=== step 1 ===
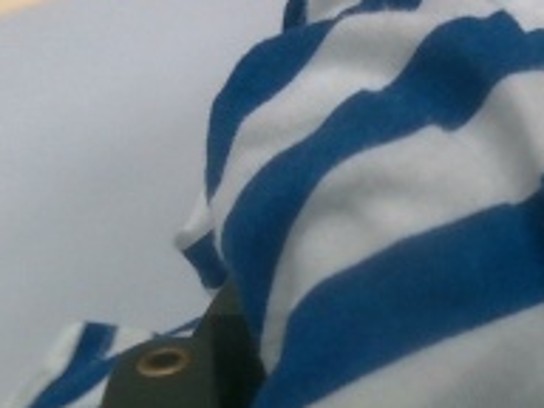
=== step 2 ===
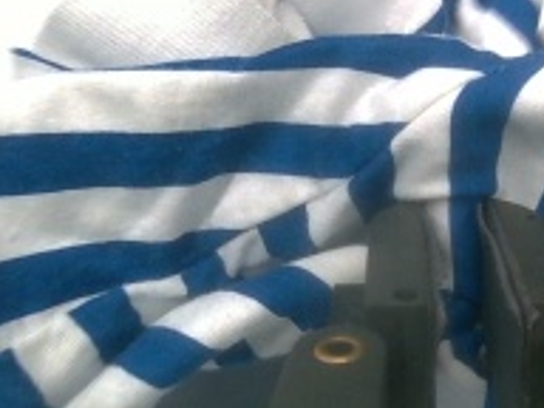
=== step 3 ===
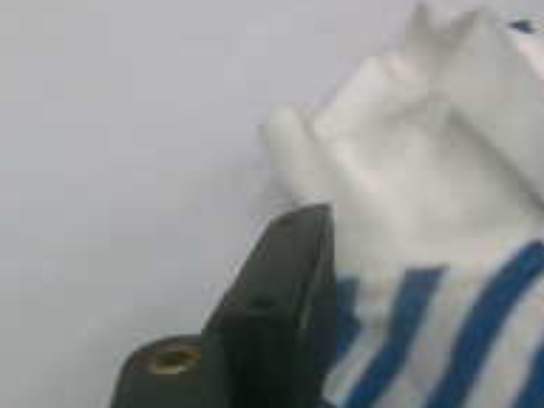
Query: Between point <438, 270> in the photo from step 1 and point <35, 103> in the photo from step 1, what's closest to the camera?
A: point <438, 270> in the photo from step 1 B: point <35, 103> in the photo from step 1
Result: A: point <438, 270> in the photo from step 1
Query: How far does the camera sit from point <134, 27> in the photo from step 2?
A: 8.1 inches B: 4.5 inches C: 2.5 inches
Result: B: 4.5 inches
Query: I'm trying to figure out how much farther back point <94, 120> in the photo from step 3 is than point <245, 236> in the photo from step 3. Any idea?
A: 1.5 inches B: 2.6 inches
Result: A: 1.5 inches
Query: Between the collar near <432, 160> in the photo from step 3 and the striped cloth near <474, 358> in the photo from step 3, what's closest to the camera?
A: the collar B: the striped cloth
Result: B: the striped cloth
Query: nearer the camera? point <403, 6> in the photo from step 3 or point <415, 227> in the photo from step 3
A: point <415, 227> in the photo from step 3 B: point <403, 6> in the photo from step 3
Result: A: point <415, 227> in the photo from step 3
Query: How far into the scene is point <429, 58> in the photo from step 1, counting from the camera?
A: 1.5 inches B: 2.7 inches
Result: B: 2.7 inches
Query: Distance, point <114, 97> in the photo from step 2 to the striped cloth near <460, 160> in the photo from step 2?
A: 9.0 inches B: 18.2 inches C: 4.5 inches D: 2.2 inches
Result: D: 2.2 inches
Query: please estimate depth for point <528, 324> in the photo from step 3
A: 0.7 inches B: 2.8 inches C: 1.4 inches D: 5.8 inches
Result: D: 5.8 inches
